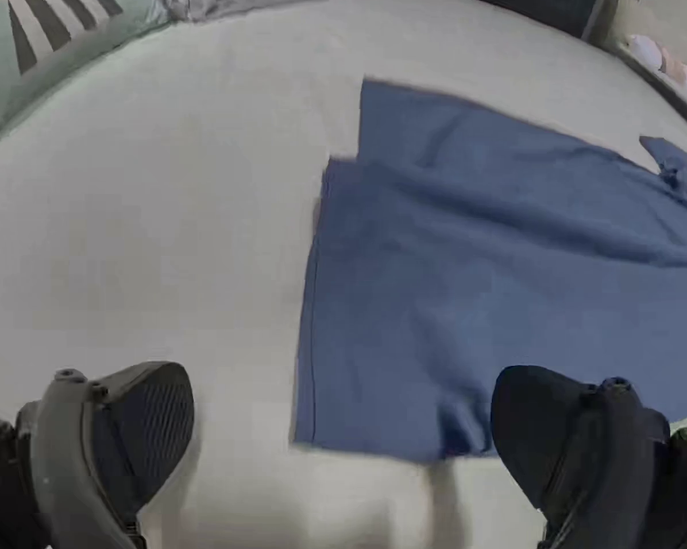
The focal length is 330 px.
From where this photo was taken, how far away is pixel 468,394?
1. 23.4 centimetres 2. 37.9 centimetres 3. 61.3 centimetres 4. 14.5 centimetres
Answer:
4
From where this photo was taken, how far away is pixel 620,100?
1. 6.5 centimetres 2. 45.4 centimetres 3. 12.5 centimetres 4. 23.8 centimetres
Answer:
2
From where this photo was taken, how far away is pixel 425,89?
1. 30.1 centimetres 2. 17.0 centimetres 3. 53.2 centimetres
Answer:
1
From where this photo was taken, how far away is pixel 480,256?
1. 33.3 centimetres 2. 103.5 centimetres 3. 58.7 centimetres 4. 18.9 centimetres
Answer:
4
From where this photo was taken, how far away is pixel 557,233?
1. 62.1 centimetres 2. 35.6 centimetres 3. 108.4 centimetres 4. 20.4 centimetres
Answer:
4
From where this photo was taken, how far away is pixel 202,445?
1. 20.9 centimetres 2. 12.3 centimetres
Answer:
2
